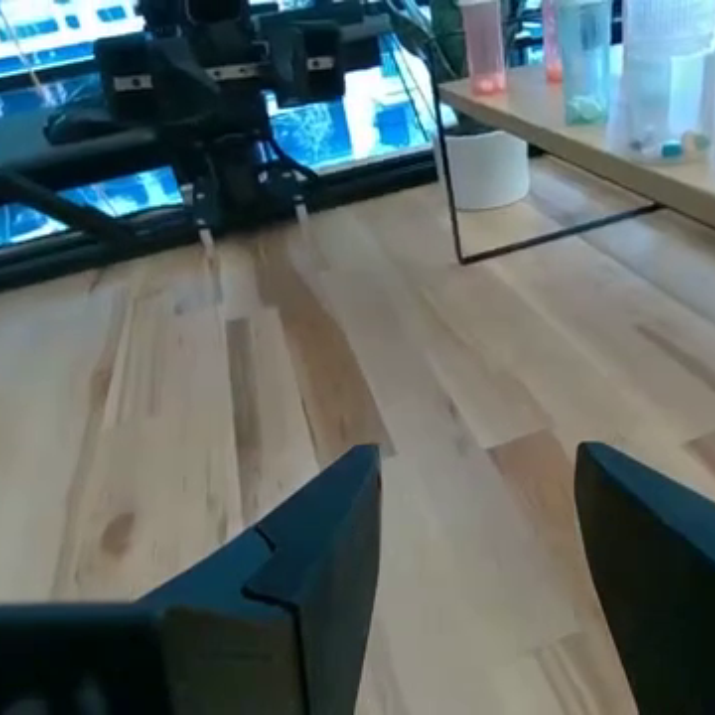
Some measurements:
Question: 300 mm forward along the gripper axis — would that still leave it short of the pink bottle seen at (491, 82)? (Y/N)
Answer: Y

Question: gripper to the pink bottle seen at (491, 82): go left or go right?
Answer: right

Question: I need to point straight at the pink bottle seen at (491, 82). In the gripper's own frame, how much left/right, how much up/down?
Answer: right 30 mm and up 78 mm

